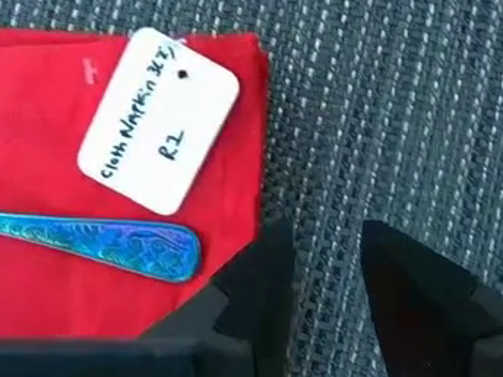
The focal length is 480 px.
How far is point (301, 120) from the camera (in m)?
0.163
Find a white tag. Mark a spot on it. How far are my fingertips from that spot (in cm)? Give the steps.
Where the fingertips would meet: at (328, 241), depth ≈ 11.0 cm
White tag: at (160, 122), depth ≈ 14.5 cm
Forward = object depth − fingertip depth = 14.5 − 11.0 = 3.5 cm
Right of the fingertips ≈ -4.8 cm
Down from the fingertips ≈ -3.0 cm
Distance = √(forward² + right² + down²) = √(3.5² + (-4.8)² + (-3.0)²) = 6.7 cm
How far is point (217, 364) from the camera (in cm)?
3.7
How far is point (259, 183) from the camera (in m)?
0.147
